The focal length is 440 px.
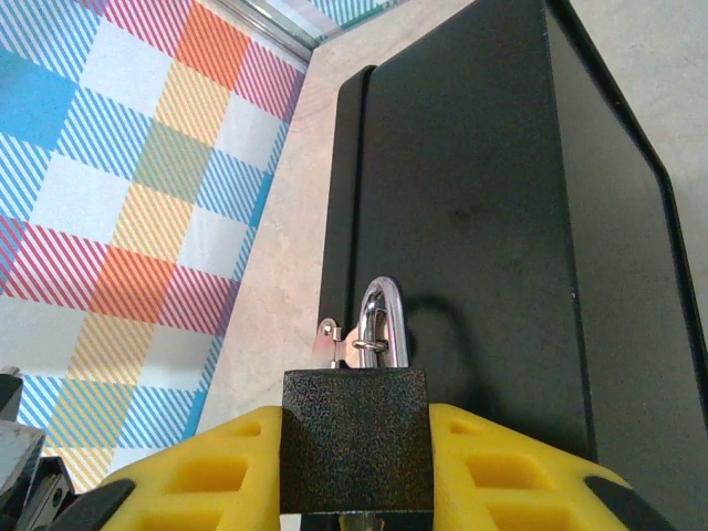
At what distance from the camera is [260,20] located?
62.8 centimetres

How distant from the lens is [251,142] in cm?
66.0

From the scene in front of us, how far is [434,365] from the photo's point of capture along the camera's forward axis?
112 millimetres

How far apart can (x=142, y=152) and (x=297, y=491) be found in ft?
1.928

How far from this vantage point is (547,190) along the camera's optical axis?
0.103m

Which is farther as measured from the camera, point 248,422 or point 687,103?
point 687,103

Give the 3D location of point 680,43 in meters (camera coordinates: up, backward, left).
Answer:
(0.133, -0.258, -0.198)

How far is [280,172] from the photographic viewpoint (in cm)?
60.9

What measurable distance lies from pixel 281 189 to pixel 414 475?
1.781ft

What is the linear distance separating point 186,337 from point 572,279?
0.617m

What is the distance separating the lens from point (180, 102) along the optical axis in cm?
59.1

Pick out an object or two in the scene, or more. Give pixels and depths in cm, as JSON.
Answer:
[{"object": "black box", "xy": [487, 221], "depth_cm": 11.2}, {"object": "small metal hasp", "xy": [337, 343], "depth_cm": 13.9}]

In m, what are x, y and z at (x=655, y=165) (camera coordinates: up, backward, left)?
(0.051, -0.216, -0.154)

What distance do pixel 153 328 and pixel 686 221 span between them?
1.950 ft

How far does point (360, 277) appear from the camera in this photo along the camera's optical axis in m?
0.146

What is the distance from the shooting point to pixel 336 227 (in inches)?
6.24

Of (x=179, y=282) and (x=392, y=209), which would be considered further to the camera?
(x=179, y=282)

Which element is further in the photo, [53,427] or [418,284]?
[53,427]
